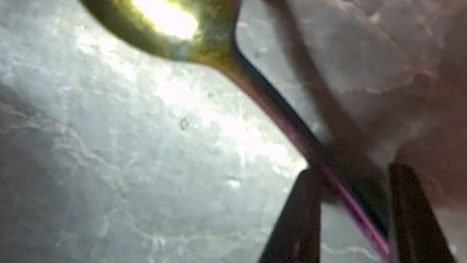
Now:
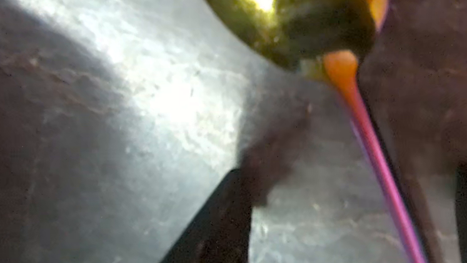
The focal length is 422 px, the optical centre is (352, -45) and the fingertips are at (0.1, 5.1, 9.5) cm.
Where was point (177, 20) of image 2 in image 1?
[55, 47]
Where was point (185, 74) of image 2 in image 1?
[71, 95]
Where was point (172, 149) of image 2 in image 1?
[69, 165]
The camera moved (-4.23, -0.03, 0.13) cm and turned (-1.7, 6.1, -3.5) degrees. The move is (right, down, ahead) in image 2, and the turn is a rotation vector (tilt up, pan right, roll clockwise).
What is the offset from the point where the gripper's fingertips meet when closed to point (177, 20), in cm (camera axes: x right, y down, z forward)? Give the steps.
In image 1: (55, 47)
Lens distortion: small
Corrected for the turn = (55, 47) rotated by (1.7, -6.1, 3.5) degrees = (-21, 20)
Disparity in x = -21 - 177 = -198 px
Pixels from centre = -21 - 352 = -373 px
Depth = (focal length · move right - pixels from centre · move ahead) / disparity = (422 · (-4.23) - (-373) · 0.13) / (-198) = (-1785.06 - (-48.49)) / (-198) = -1736.57 / (-198) = 8.8 cm
Right of the camera = (x - centre x) · depth / focal length = (177 - 352) · 8.8 / 422 = -3.6 cm
Down from the camera = (y - centre y) · depth / focal length = (20 - (-45)) · 8.8 / 422 = 1.4 cm
Offset = (right, down, depth) - fingertips = (-3.6, 1.4, 8.8) - (0.1, 5.1, 9.5) = (-3.7, -3.7, -0.7) cm
Between the fingers? no
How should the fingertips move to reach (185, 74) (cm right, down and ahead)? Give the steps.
In image 1: (71, 95)
Lens distortion: small
Corrected for the turn = (71, 95) rotated by (1.7, -6.1, 3.5) degrees = (-5, 72)
Disparity in x = -5 - 185 = -190 px
Pixels from centre = -5 - 352 = -357 px
Depth = (focal length · move right - pixels from centre · move ahead) / disparity = (422 · (-4.23) - (-357) · 0.13) / (-190) = (-1785.06 - (-46.41)) / (-190) = -1738.65 / (-190) = 9.2 cm
Right of the camera ≈ -3.6 cm
Down from the camera ≈ 2.4 cm
Offset = (right, down, depth) - fingertips = (-3.6, 2.4, 9.2) - (0.1, 5.1, 9.5) = (-3.7, -2.7, -0.3) cm
Between the fingers? no
